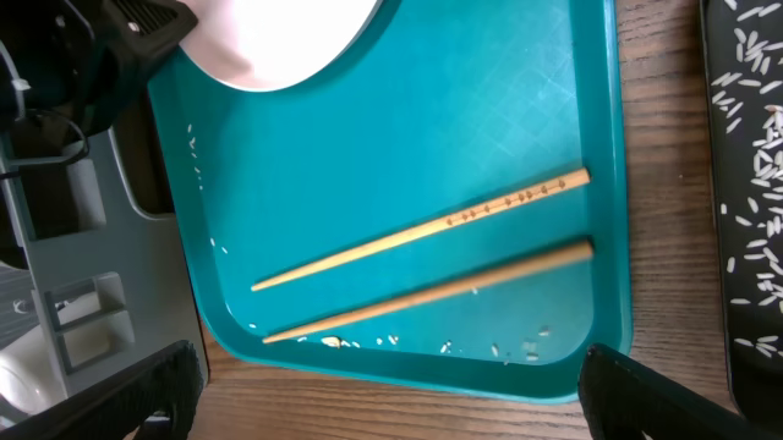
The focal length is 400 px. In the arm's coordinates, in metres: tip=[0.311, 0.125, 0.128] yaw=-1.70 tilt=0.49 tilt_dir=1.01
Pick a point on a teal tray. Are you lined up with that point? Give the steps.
Teal tray: at (463, 108)
Where the gripper would land: (497, 233)
Gap right in the picture ≈ -0.023 m
Gap up in the picture ≈ 0.065 m
Picture right, in the arm's axes = (cos(yaw), sin(yaw)) = (cos(-1.70), sin(-1.70)) = (-0.129, -0.992)
Picture up, in the arm's axes = (-sin(yaw), cos(yaw)) = (0.992, -0.129)
Move = gap right × picture right + gap up × picture up = -0.023 × (-0.129, -0.992) + 0.065 × (0.992, -0.129) = (0.067, 0.014) m
Goal = tip + move = (0.311, 0.125) + (0.067, 0.014) = (0.378, 0.139) m
Length of the move = √(0.067² + 0.014²) = 0.068 m
Lined up (within 0.02 m)? 0.068 ≥ 0.02, so no
